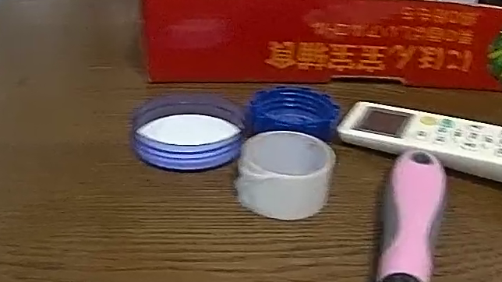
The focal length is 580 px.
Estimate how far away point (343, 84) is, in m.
0.409
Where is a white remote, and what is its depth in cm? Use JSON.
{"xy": [479, 149], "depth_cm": 29.7}
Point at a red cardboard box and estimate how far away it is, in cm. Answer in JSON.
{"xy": [231, 8], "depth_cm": 37.1}
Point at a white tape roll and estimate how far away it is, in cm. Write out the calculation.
Position in the image: (284, 167)
Edge pixels: (238, 164), (329, 185)
Size in pixels = sqrt((329 - 238)^2 + (185 - 164)^2) = 93 px
Actual size: about 4.5 cm
Distance = focal length * actual size / size in pixels = 580 * 4.5 / 93 = 28.1 cm
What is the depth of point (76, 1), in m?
0.581
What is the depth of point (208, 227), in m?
0.278
